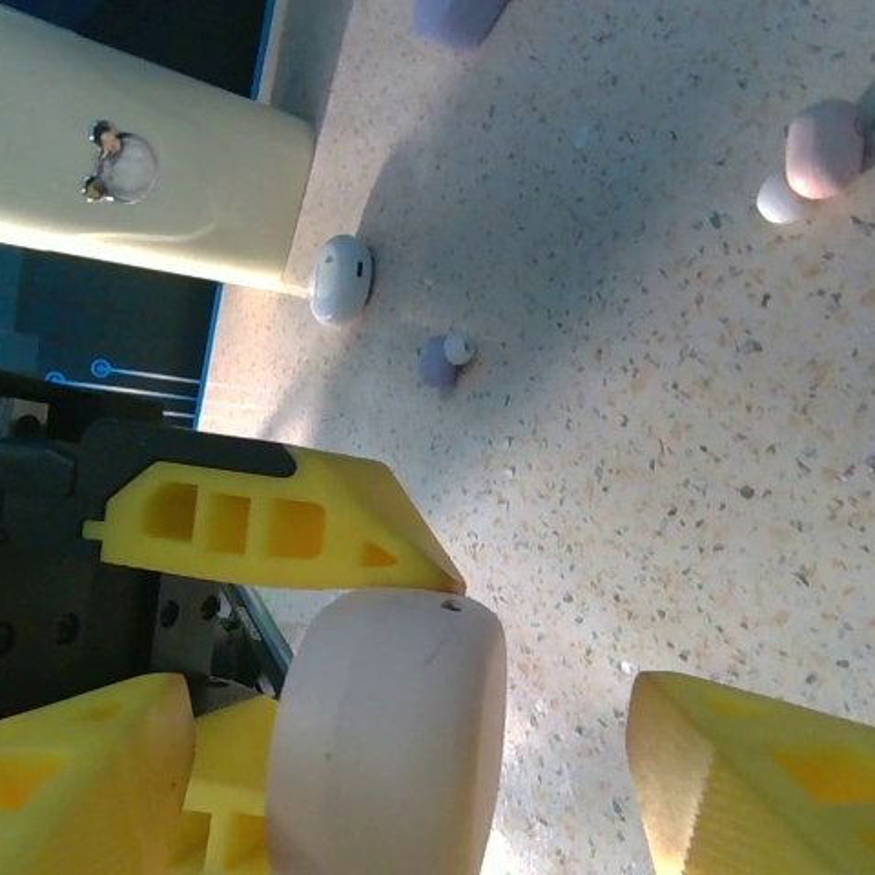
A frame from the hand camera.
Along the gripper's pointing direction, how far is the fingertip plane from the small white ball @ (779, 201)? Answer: 10.8 centimetres from the fingertips.
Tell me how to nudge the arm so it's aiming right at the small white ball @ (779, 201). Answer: The offset is 8.8 centimetres to the right and 5.0 centimetres up.
